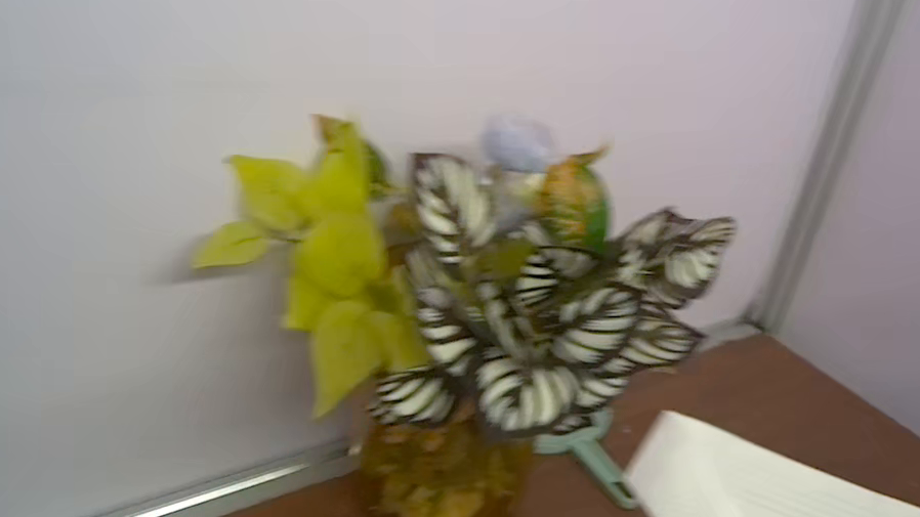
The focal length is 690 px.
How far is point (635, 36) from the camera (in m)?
0.583
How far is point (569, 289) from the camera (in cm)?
35.8
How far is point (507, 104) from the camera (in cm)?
53.6
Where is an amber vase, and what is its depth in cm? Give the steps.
Position in the image: (441, 482)
Endpoints: (359, 492), (532, 461)
Size in pixels = √((532 - 359)² + (492 - 461)²) = 176 px
Physical size ≈ 13.3 cm
Depth = focal length × physical size / size in pixels = 690 × 13.3 / 176 = 52.1 cm
